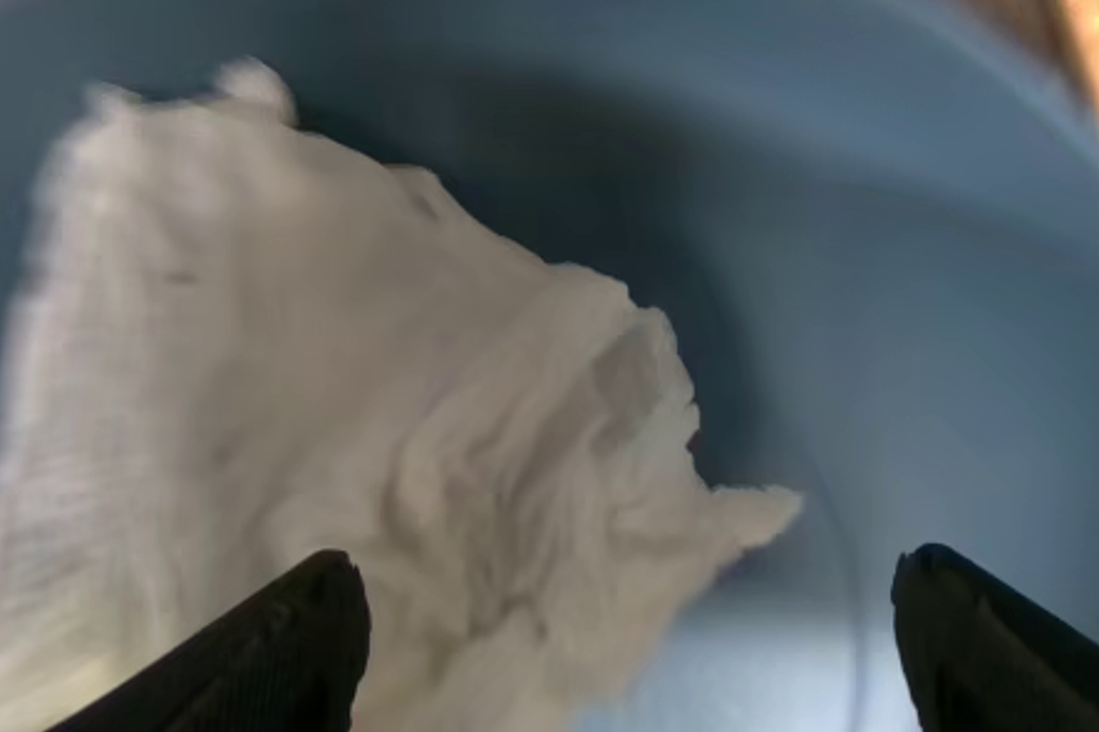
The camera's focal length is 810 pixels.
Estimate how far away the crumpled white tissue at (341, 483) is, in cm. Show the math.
Real span ≈ 9.9 cm
Endpoints: (2, 386), (703, 587)
Span in pixels = √((703 - 2)² + (587 - 386)²) = 729 px
Distance = focal length · real span / span in pixels = 810 · 9.9 / 729 = 11.0 cm
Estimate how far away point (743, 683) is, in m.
0.128
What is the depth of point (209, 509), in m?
0.104
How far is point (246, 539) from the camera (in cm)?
10.4
